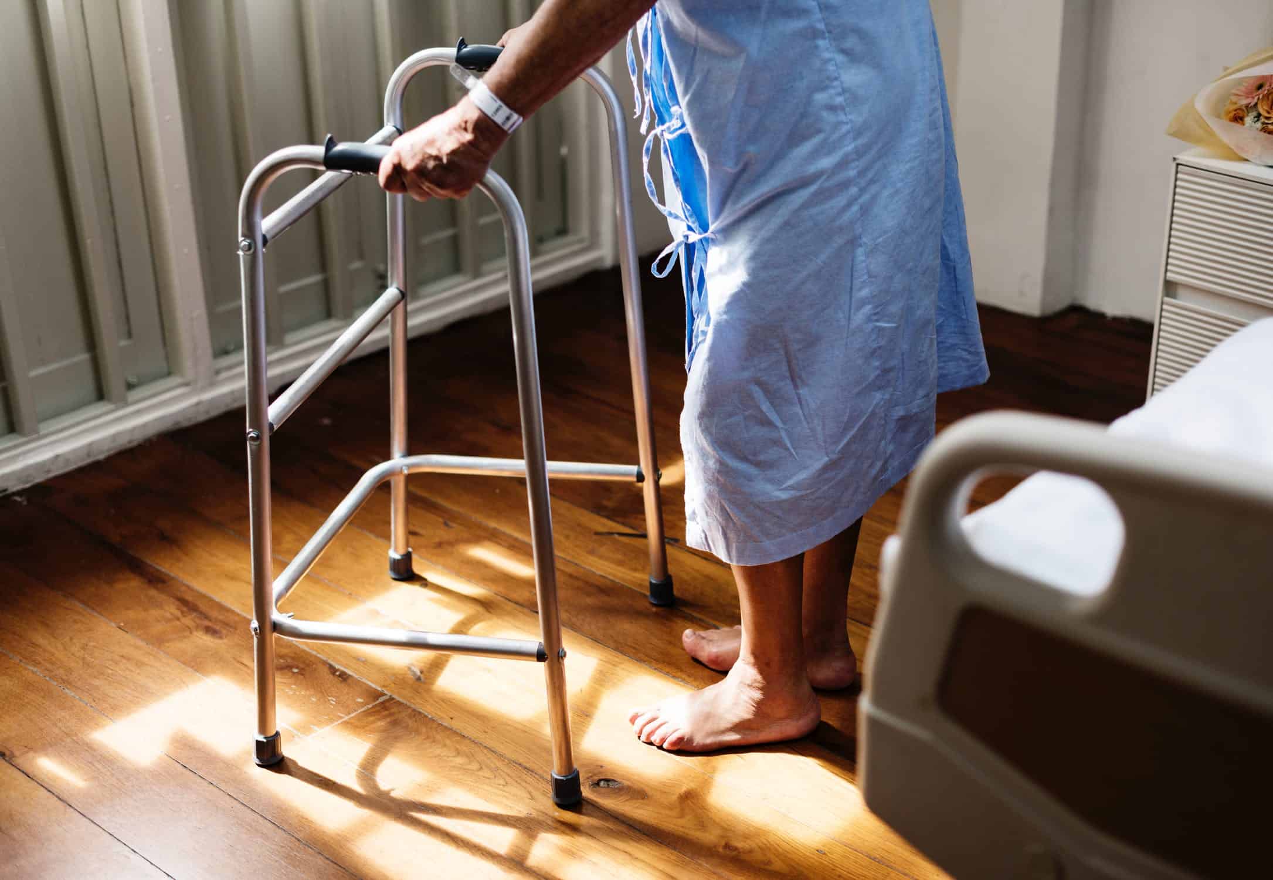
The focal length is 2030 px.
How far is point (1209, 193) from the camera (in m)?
3.250
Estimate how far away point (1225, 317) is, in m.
3.277
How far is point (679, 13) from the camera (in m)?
2.329
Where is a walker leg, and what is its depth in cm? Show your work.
Pixel: (539, 488)
Edge pixels: (493, 172), (569, 804)
Size in the image = sqrt((569 - 493)**2 + (804 - 172)**2) = 637 px
Actual size ~ 75.5 cm
Distance from the camera = focal length * actual size / size in the image = 2030 * 75.5 / 637 = 240.6 cm
